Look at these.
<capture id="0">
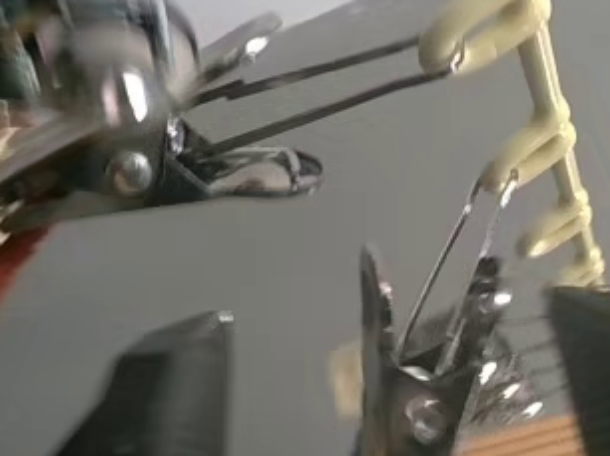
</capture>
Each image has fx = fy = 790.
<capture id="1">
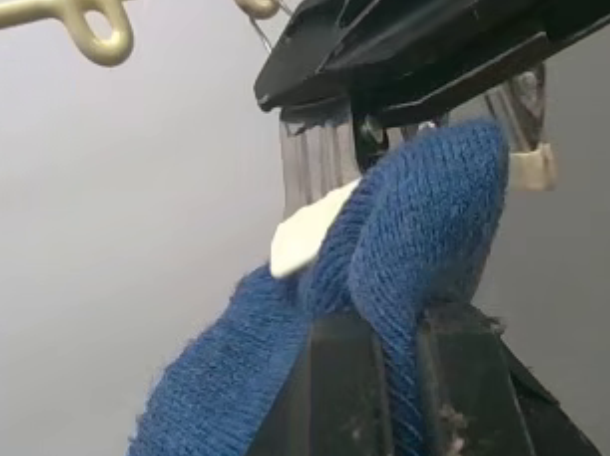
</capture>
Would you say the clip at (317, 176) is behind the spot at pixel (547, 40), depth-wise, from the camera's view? yes
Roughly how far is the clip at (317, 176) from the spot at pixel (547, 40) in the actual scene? 49 millimeters
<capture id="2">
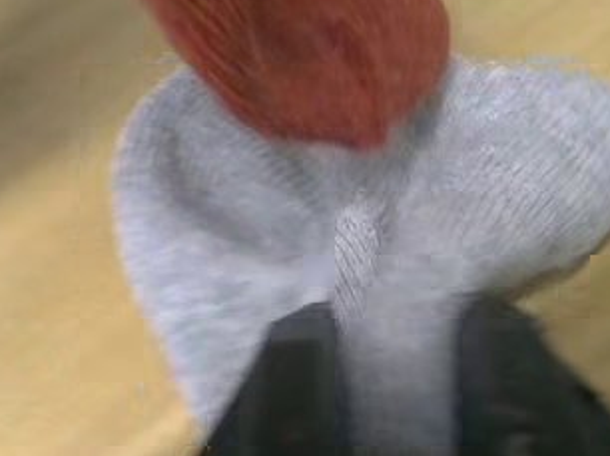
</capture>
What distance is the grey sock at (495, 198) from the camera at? 108 millimeters
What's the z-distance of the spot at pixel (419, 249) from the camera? 104 millimeters
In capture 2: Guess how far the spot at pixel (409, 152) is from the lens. 115 millimeters
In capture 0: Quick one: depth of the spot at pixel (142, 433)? 81 millimeters
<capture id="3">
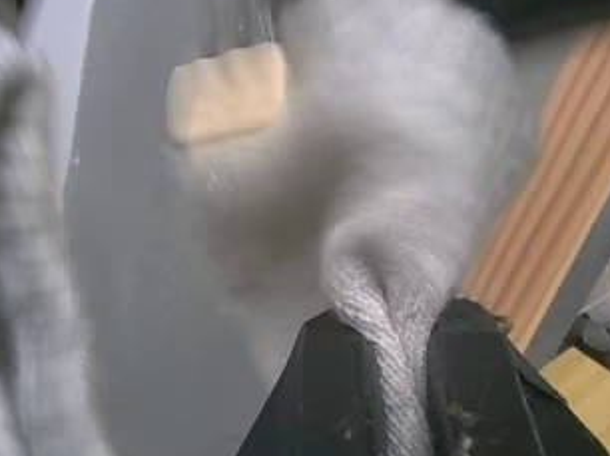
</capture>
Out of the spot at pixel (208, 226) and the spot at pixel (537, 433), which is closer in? the spot at pixel (537, 433)
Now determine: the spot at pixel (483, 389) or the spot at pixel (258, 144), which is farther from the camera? the spot at pixel (258, 144)
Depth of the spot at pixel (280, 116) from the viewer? 106 millimeters
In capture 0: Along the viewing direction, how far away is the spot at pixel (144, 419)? 83 millimeters
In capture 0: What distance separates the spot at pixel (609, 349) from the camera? 93 millimeters
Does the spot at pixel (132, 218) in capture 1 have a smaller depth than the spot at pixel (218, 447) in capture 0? no
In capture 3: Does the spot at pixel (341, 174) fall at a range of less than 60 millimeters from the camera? no
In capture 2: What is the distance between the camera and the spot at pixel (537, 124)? 114 millimeters
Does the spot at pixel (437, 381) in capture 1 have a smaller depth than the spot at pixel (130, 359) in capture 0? yes
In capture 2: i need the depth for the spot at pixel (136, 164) 125 millimeters
